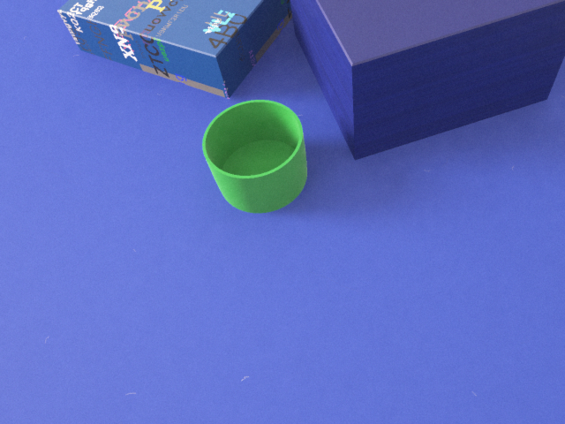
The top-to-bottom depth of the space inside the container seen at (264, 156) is 3.1 centimetres.
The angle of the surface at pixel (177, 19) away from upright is 90°.
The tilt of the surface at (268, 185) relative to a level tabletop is 89°.
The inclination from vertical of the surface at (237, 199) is 2°.
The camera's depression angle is 56°.
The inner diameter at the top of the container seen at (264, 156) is 5.1 centimetres.
